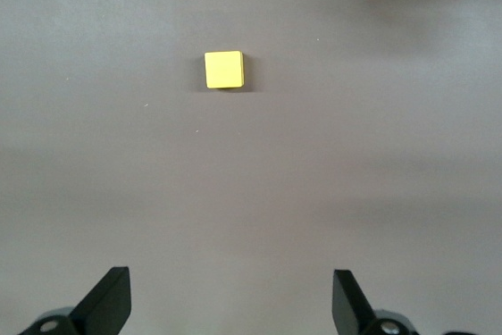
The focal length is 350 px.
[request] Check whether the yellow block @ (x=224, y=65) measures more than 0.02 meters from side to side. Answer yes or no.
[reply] Yes.
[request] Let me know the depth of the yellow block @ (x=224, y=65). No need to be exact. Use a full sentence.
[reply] The distance between the lens and the yellow block @ (x=224, y=65) is 0.48 meters.
